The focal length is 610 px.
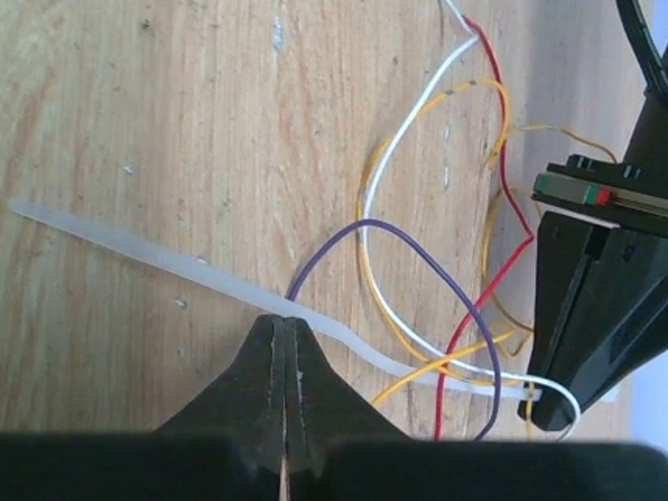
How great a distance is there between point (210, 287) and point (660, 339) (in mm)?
188

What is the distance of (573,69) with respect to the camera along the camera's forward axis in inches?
14.85

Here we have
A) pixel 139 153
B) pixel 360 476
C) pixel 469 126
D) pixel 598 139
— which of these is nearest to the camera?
pixel 360 476

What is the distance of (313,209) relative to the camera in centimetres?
17.7

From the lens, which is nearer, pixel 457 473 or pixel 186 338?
pixel 457 473

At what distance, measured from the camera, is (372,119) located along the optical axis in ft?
0.659

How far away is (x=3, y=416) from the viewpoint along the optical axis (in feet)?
0.348

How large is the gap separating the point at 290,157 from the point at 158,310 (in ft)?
0.192

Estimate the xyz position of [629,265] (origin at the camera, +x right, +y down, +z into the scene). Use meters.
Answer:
(0.102, 0.005, 0.215)

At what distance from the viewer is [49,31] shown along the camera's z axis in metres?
0.110

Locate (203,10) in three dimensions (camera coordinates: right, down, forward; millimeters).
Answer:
(-30, -56, 140)

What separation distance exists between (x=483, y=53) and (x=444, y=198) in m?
0.073

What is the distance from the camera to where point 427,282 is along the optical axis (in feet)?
0.777

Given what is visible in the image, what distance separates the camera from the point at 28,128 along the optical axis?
0.108 metres

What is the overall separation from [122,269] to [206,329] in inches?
1.11

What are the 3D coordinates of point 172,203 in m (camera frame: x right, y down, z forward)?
(-0.036, -0.011, 0.135)

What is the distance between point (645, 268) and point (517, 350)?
4.57 inches

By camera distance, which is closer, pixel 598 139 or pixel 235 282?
pixel 235 282

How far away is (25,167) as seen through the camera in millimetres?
108

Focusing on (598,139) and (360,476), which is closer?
(360,476)

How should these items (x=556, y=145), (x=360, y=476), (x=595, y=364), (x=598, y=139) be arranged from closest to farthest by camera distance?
(x=360, y=476)
(x=595, y=364)
(x=556, y=145)
(x=598, y=139)

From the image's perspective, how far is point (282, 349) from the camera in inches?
4.62

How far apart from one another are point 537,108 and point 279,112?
0.210 metres
